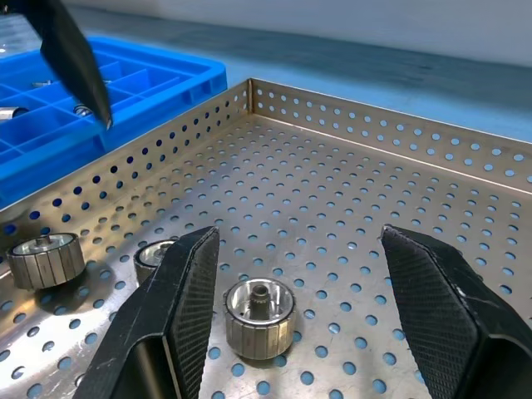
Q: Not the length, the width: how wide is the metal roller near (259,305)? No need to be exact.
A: 3 centimetres
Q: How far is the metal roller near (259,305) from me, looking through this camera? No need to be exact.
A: 15 centimetres
